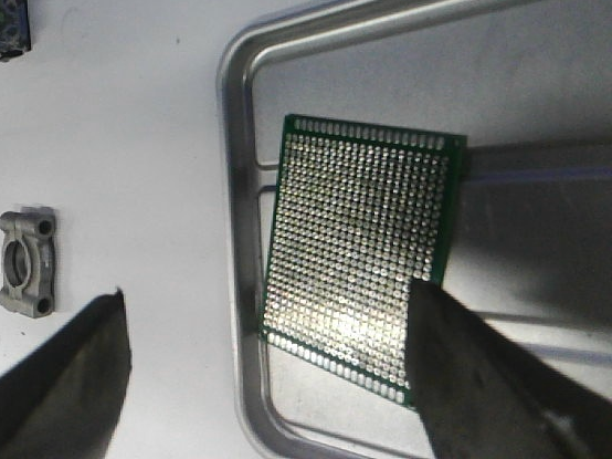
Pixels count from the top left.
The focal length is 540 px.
[request] Operator check: the grey clamp block left or right of TCP?
[reply] left
[request] Is the tray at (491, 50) within a radius of 20 cm around the gripper fingertips?
[reply] yep
[request] What's the approach distance from the fingertips to the grey clamp block (centimeters)?
[reply] 14.6
